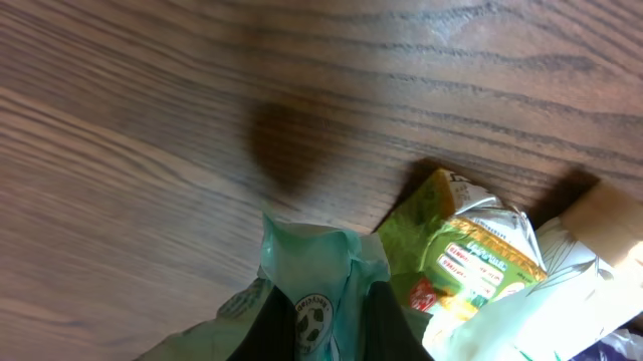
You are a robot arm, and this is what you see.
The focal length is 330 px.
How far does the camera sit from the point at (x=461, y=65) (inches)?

5.6in

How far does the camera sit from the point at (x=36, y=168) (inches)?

7.1in

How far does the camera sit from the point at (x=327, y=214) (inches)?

7.2in

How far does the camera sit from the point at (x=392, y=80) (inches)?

5.8in

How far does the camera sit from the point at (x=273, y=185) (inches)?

6.9in

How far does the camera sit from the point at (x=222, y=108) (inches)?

6.2in

